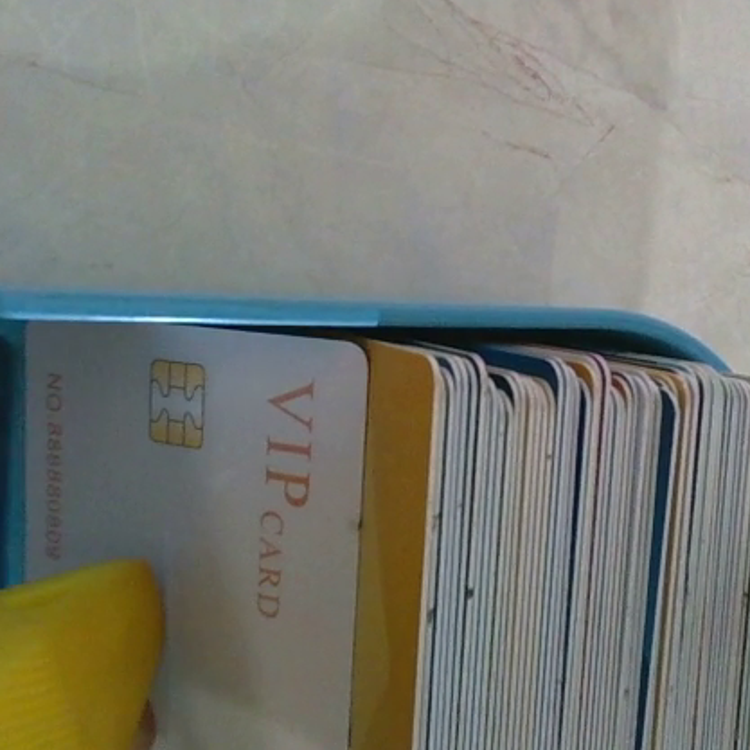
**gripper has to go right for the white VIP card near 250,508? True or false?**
False

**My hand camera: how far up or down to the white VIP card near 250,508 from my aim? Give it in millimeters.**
Up by 20 mm

